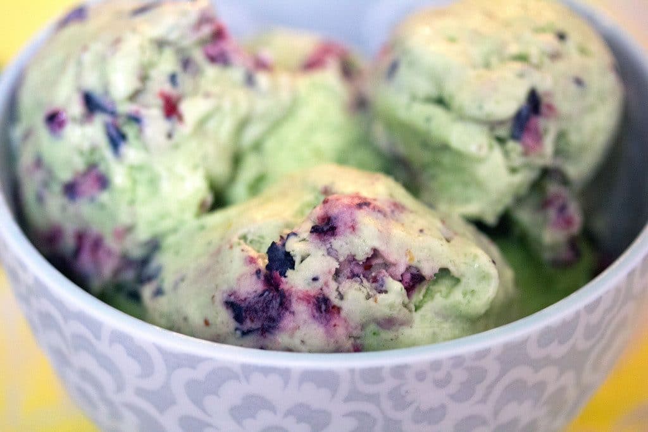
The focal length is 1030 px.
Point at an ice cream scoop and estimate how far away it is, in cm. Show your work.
Pixel: (331, 269)
Opposite edges: (155, 271), (510, 269)
Size in the image = sqrt((510 - 155)**2 + (271 - 269)**2) = 355 px
Real size ~ 5.8 cm
Depth = focal length * real size / size in the image = 1030 * 5.8 / 355 = 16.8 cm
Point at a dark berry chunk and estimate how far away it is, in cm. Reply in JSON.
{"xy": [259, 311], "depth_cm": 16.3}
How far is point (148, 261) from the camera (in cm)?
19.5
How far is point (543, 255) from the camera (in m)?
0.207
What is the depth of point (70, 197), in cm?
19.6
